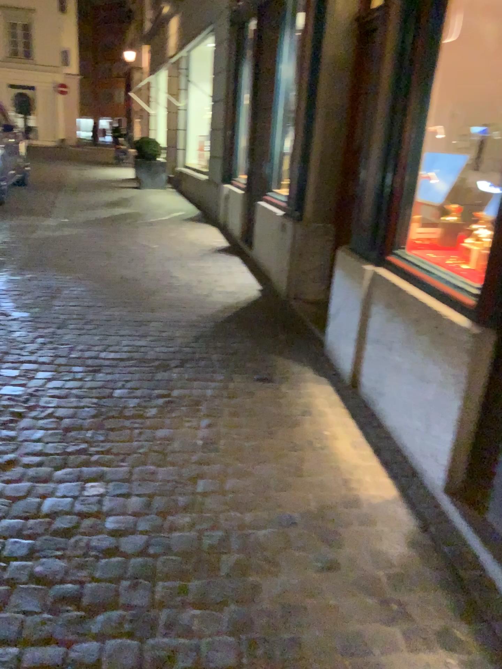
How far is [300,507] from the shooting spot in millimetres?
2162

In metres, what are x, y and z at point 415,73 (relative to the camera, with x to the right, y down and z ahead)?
(0.81, -1.24, 2.70)

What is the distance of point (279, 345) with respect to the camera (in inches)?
150

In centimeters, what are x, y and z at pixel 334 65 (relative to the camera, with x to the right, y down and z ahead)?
(64, -199, 420)

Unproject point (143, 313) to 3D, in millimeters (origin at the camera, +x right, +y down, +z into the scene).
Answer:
(-812, -104, 4238)

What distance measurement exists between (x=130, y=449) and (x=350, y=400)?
4.18 ft

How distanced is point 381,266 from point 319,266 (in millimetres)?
1629

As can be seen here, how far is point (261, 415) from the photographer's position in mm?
2861

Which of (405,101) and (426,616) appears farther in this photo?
(405,101)

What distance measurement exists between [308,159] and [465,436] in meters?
3.02

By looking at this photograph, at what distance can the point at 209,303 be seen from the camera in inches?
179

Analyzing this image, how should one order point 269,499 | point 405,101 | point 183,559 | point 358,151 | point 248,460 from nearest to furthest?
1. point 183,559
2. point 269,499
3. point 248,460
4. point 405,101
5. point 358,151

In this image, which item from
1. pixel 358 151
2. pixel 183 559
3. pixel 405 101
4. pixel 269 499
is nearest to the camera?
pixel 183 559

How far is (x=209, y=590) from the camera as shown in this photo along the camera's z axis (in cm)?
175

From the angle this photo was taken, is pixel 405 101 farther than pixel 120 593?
Yes

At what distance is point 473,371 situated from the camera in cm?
205

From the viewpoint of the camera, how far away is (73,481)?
223 cm

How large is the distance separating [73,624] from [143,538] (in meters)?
0.38

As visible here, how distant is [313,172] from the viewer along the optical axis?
14.7 feet

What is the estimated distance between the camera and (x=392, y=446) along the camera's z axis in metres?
2.65

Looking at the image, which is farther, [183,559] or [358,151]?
[358,151]

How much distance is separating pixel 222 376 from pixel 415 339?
1.20 metres

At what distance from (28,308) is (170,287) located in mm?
1235
